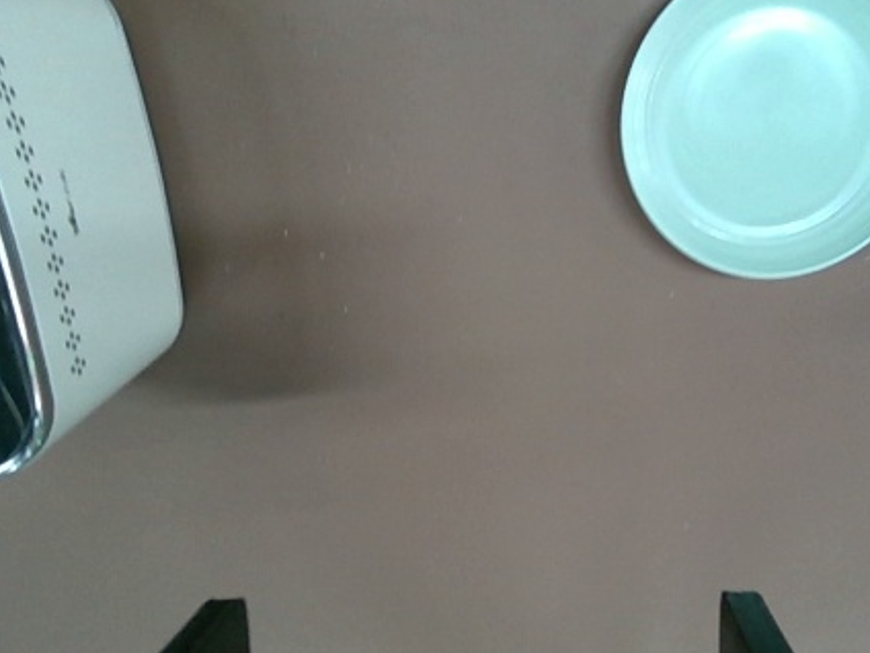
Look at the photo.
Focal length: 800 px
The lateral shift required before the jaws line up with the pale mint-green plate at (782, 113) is 16.4 cm right.
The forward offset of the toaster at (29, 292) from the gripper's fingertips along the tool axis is 19.9 cm.
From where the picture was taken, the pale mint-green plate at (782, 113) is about 50.4 cm away.
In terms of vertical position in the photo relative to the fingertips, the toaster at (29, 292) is further up.
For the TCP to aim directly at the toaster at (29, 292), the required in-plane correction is 22.2 cm left and 5.4 cm up.
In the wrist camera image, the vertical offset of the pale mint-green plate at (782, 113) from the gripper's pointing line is 15.8 cm up.
